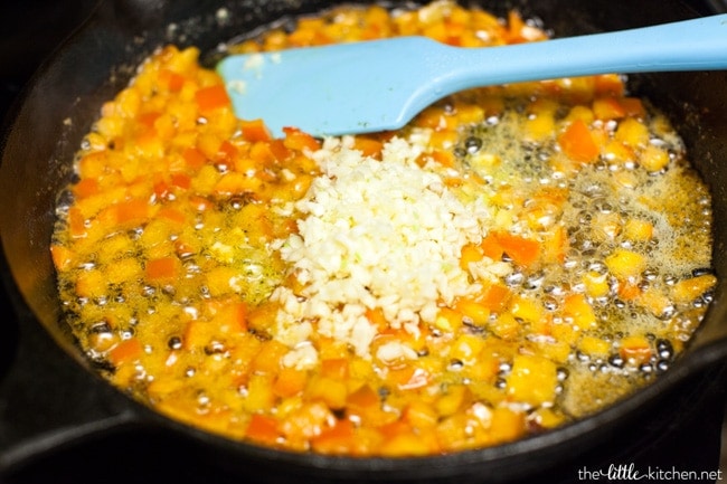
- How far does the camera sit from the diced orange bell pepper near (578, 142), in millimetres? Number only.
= 450
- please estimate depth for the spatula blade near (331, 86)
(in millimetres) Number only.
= 454
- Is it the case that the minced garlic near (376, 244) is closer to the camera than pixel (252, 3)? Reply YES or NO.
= YES
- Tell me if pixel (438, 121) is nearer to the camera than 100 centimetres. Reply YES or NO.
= YES
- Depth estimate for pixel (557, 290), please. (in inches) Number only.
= 16.1
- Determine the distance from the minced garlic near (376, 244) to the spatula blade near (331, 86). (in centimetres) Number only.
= 8.5
